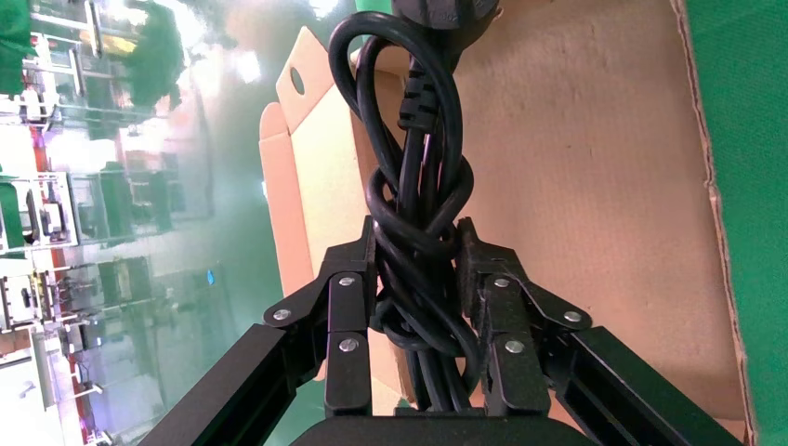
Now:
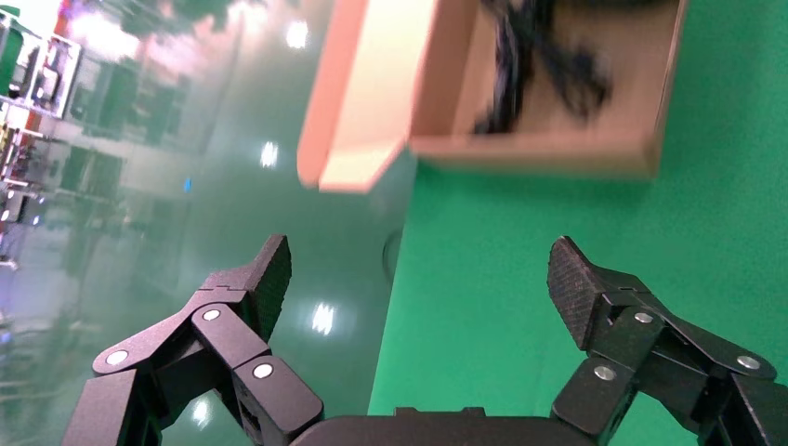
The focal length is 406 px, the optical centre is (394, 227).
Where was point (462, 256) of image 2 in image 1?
out of view
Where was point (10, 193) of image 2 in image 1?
[67, 327]
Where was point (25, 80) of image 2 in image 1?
[32, 223]
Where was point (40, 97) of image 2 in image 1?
[52, 231]
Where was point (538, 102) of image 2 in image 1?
hidden
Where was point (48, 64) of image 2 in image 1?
[46, 198]
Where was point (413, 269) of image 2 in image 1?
out of view
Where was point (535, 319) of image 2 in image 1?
out of view
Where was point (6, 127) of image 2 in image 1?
[37, 273]
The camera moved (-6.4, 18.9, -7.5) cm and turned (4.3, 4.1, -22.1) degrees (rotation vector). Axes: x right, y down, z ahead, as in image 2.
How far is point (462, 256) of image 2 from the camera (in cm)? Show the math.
In image 1: out of view, so can't triangulate
Depth by eye ≈ 32.5 cm
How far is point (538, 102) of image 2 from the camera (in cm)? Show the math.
In image 1: hidden, so can't triangulate
Depth by eye ≈ 30.3 cm
